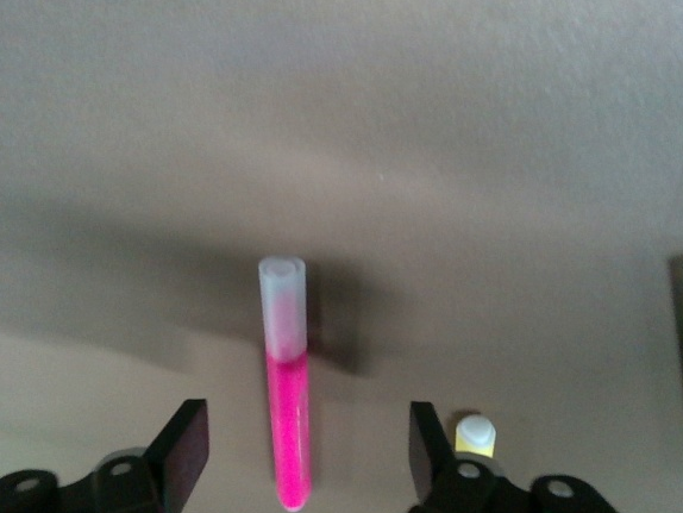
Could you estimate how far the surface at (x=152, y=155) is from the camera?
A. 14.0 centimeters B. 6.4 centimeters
A
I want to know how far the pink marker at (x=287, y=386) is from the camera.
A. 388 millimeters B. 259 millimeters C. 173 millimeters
C
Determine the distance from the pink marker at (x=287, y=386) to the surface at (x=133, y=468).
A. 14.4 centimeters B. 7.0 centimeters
B
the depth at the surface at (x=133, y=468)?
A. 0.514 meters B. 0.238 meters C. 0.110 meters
C
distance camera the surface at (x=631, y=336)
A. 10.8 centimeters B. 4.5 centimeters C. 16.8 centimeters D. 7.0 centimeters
C
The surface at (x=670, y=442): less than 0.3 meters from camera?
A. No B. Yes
B
